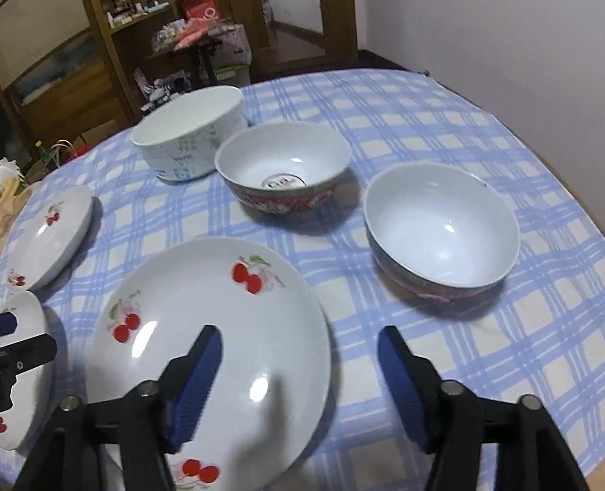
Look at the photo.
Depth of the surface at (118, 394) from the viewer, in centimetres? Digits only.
16.1

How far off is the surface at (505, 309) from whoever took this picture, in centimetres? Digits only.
17.1

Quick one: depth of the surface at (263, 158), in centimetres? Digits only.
28.0

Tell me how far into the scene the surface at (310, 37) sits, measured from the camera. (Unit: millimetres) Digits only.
1808

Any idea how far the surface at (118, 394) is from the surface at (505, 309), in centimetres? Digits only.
29.0

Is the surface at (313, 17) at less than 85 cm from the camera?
no

